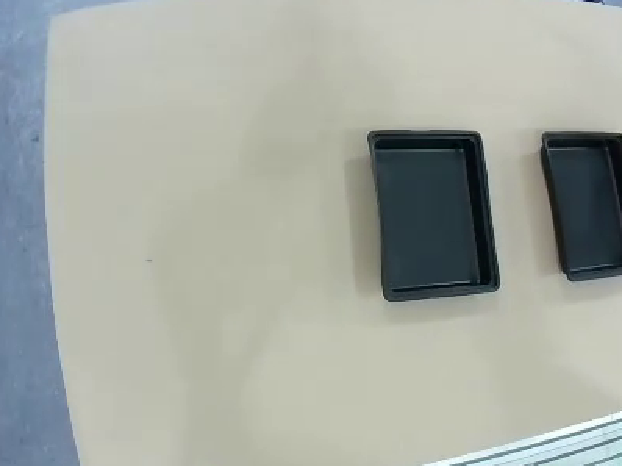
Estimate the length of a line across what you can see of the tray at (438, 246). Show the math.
Physical span ≈ 12.8 cm
Edge pixels: (380, 217), (489, 206)
Span in pixels = √((489 - 380)² + (217 - 206)²) = 110 px
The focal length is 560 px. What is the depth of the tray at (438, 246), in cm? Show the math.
Distance = focal length × physical span / span in pixels = 560 × 12.8 / 110 = 65.2 cm
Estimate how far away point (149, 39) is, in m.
0.57
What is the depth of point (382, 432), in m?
0.62
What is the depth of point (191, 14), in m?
0.58
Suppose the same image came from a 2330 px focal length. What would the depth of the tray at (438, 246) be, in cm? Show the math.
Distance = focal length × physical span / span in pixels = 2330 × 12.8 / 110 = 271.1 cm
